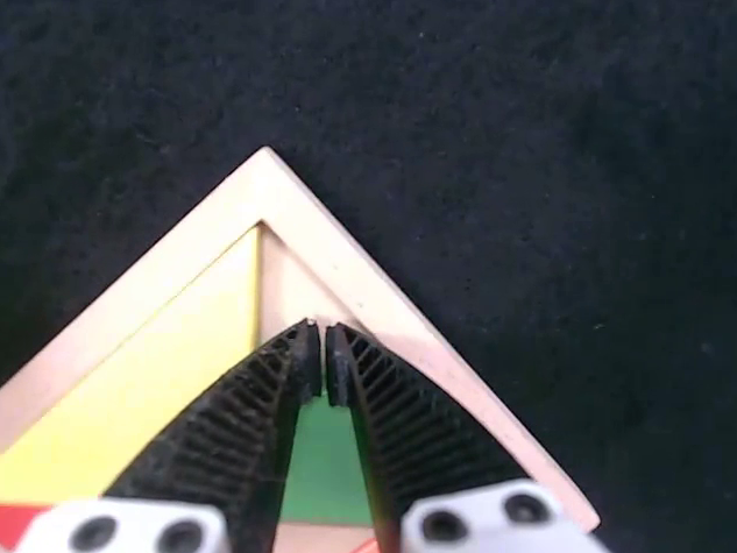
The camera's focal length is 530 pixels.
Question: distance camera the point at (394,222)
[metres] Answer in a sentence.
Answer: It's roughly 0.122 m from the lens.

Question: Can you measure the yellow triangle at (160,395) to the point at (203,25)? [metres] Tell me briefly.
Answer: approx 0.083 m

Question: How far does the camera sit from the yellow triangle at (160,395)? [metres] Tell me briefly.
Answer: Roughly 0.127 m.

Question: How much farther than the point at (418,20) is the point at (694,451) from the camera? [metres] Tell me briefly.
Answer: Just about 0.035 m.

